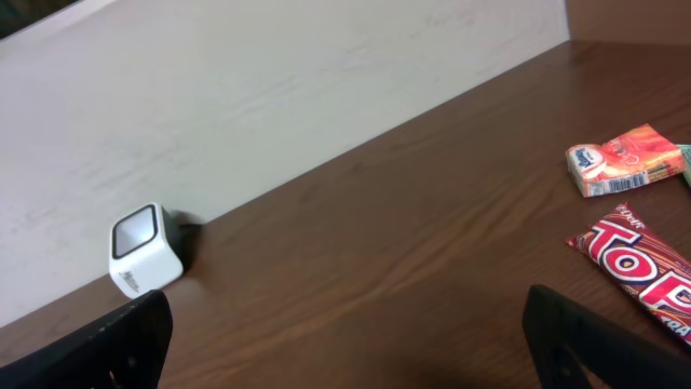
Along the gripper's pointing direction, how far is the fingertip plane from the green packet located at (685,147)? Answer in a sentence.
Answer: The gripper's remaining advance to be level with the green packet located at (685,147) is 20.7 cm.
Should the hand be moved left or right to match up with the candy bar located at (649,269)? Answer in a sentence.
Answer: In the photo, the candy bar located at (649,269) is found to the right of the gripper.
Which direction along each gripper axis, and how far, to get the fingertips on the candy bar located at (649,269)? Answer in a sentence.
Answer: Move the gripper 19.9 cm to the right, 6.8 cm down and 11.4 cm forward.
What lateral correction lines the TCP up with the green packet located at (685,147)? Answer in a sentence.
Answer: The left/right displacement of the green packet located at (685,147) relative to the tool tip is 28.2 cm to the right.
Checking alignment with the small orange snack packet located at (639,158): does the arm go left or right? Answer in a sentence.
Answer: Relative to my fingers, the small orange snack packet located at (639,158) is on my right.
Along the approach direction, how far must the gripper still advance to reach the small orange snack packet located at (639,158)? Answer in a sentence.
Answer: Along where the gripper points, the separation between its tips and the small orange snack packet located at (639,158) is 21.3 cm.
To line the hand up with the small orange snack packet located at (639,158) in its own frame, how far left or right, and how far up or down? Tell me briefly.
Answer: You'd move 25.4 cm to the right and 2.5 cm down.
